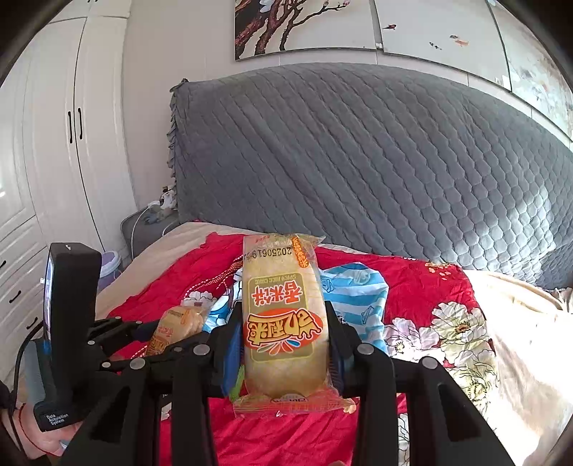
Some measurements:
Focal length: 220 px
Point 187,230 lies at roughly 30.2 in from the camera.
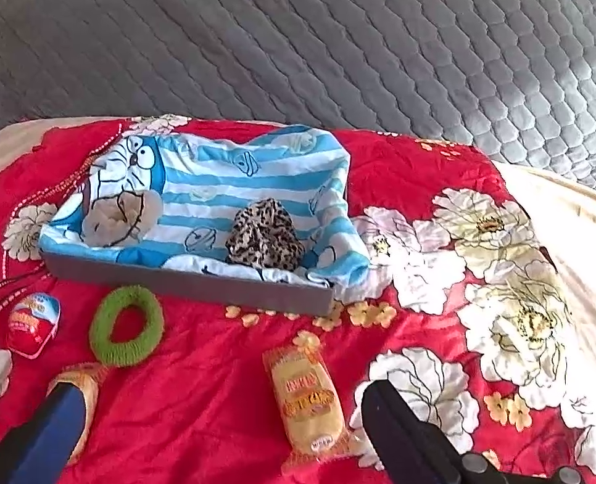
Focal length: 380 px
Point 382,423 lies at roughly 3.8 in from the camera.
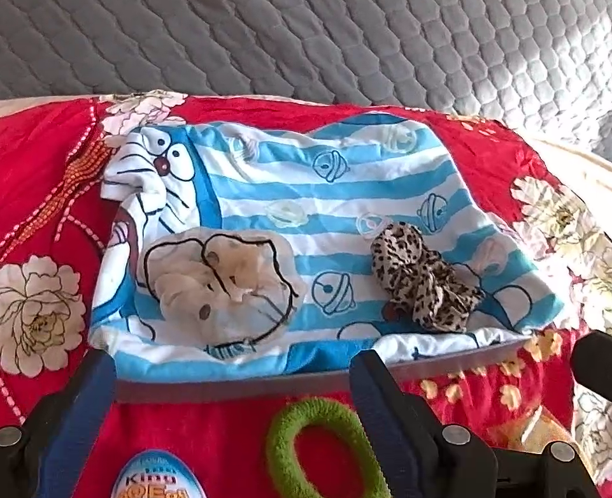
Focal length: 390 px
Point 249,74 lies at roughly 20.9 in from the camera.
